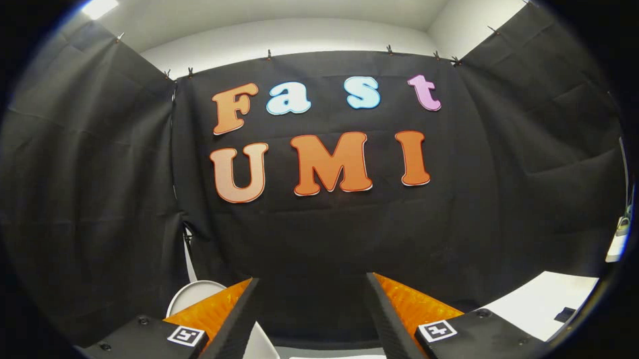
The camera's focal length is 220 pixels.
### Camera-to-spot at pixel x=317, y=52 range? Answer in mm. Return JSON.
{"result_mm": 1190}

### How far from the camera would you say the spot at pixel x=455, y=248 is? Answer in mm. Return JSON.
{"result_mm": 1007}

### Of the spot at pixel x=244, y=217 and the spot at pixel x=255, y=46, is the latter farther from the camera? Return JSON.
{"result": true}

### Work out how far the spot at pixel x=297, y=221 is from the camera's viewpoint. Answer in mm. Return JSON.
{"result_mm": 1041}

### depth from camera for the spot at pixel x=317, y=44
Answer in mm. Return JSON.
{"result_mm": 1405}

